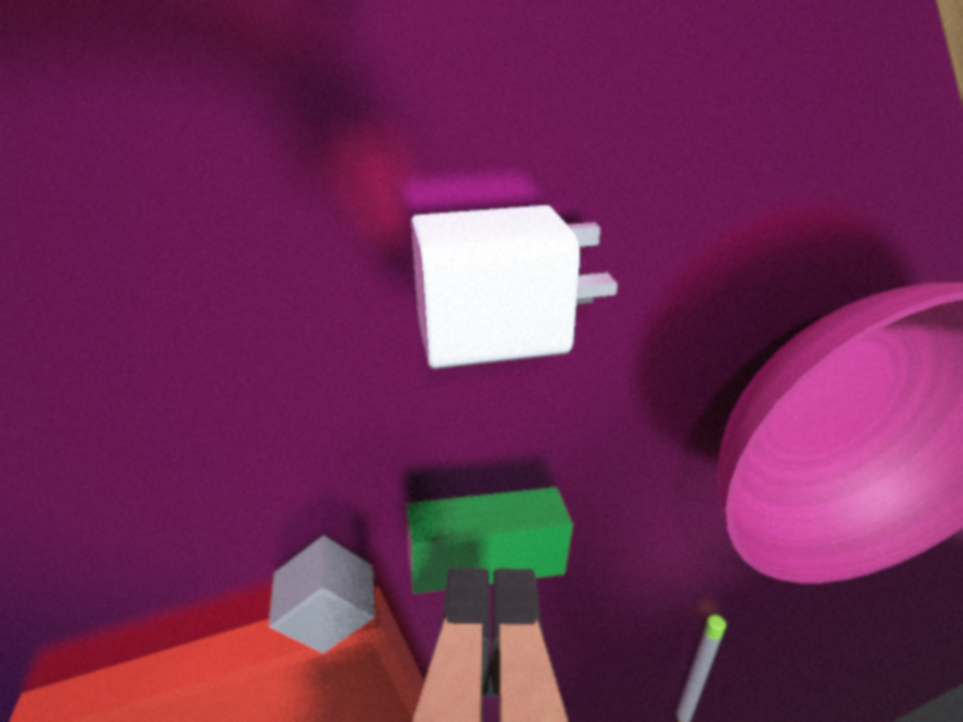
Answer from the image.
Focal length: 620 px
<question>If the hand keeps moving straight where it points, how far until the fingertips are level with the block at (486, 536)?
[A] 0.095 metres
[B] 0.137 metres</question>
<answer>A</answer>
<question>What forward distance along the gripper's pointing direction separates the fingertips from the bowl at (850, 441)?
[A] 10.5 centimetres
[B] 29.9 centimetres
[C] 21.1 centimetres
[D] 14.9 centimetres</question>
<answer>D</answer>
